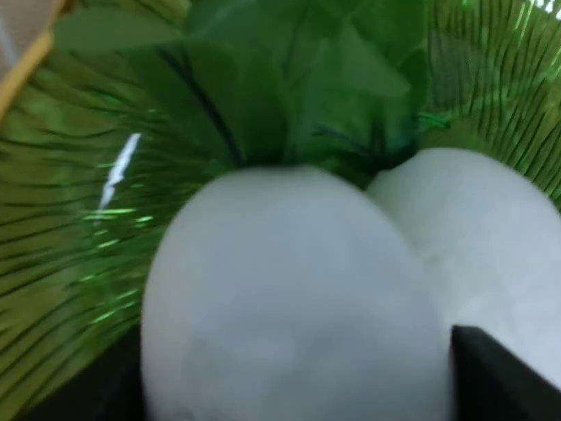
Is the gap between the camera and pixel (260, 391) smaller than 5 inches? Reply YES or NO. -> YES
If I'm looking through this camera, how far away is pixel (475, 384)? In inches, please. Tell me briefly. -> Approximately 3.9 inches.
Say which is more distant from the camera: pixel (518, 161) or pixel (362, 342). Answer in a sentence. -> Pixel (518, 161) is the farther one.
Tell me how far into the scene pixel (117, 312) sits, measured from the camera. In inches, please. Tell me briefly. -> Approximately 6.3 inches.
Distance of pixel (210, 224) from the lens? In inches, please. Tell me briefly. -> Looks like 4.1 inches.
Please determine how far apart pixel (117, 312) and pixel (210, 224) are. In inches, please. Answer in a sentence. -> My estimate is 2.6 inches.
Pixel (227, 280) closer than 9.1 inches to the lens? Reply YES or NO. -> YES
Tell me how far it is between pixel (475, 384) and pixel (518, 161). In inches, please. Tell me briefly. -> Just about 5.9 inches.
